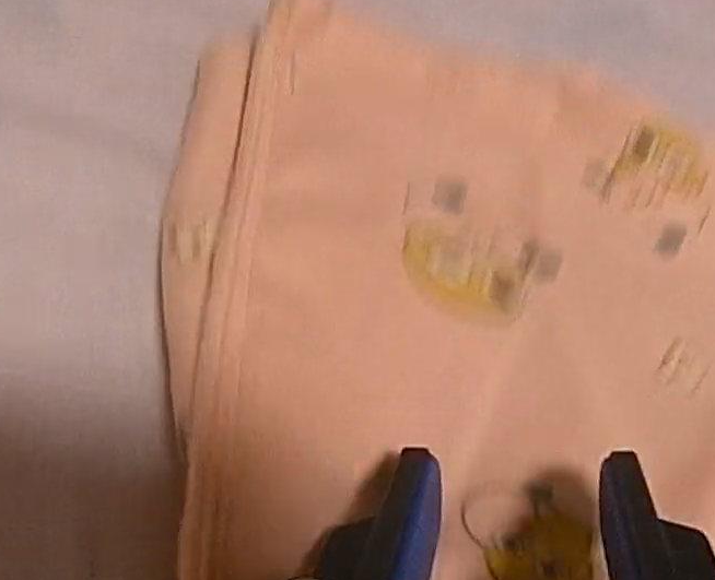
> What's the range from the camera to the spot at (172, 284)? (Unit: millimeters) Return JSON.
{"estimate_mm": 142}
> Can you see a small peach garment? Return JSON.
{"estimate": true}
